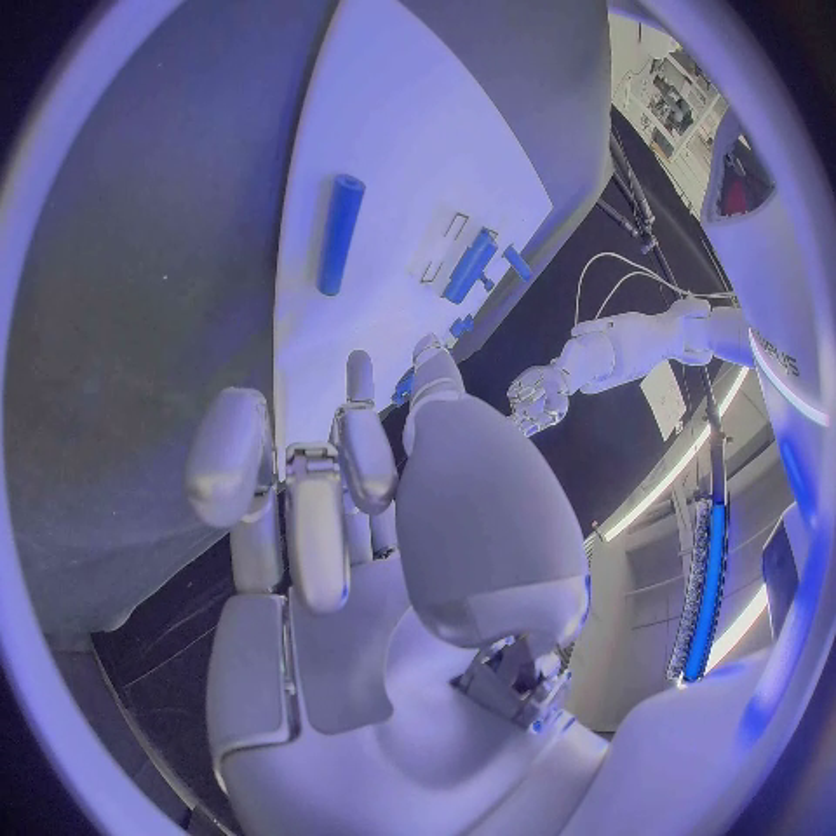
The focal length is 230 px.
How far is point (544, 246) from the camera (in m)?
0.428
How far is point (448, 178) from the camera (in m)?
0.121
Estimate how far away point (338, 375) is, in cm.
22.2
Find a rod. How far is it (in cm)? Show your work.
Position in the image: (340, 232)
Endpoints: (324, 295), (350, 176)
Size in pixels = sqrt((350 - 324)^2 + (295 - 176)^2) = 122 px
Real size: about 5.0 cm
Distance from the camera = focal length * real size / size in pixels = 230 * 5.0 / 122 = 9.4 cm
